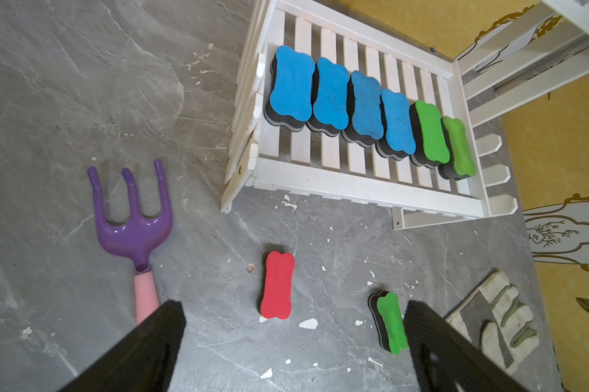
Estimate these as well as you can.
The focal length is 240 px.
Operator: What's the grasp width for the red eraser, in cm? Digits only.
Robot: 3.4
